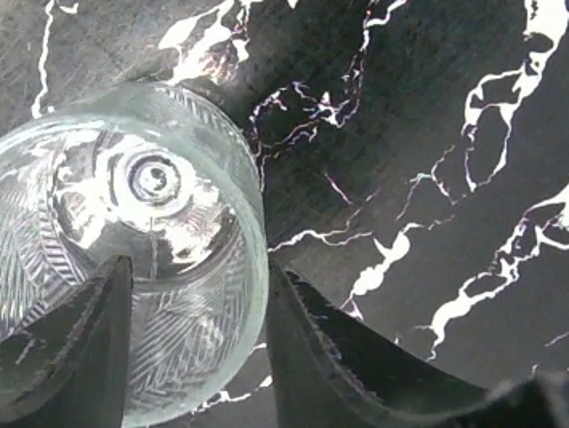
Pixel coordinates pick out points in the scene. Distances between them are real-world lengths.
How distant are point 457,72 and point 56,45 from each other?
0.472 feet

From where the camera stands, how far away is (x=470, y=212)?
24.2 cm

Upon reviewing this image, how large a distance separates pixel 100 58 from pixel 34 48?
0.97 inches

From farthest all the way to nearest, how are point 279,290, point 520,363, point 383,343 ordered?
point 520,363 > point 279,290 > point 383,343

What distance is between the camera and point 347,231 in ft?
0.792

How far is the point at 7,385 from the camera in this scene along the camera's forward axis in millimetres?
72

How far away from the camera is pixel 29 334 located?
0.093 m

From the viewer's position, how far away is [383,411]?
0.064 m

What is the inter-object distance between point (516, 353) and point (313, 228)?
9.4 cm

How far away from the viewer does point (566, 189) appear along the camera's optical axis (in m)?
0.242

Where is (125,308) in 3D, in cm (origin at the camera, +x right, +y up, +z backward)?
(-3.3, -2.0, -12.8)

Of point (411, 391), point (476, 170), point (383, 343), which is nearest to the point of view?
point (411, 391)

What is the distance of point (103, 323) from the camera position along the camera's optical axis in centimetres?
10.2

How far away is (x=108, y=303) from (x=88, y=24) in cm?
14.2

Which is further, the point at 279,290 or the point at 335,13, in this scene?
the point at 335,13

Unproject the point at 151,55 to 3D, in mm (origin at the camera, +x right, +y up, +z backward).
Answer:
(-48, 57, -221)

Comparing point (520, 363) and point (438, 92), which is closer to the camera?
point (438, 92)

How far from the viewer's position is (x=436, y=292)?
0.818 feet

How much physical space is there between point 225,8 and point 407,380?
0.171 meters

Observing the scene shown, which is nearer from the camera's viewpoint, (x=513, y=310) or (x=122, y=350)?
(x=122, y=350)

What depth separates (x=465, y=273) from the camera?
248mm

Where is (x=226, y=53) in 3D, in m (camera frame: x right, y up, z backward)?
(-0.021, 0.057, -0.222)

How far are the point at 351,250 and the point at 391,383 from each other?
0.545ft
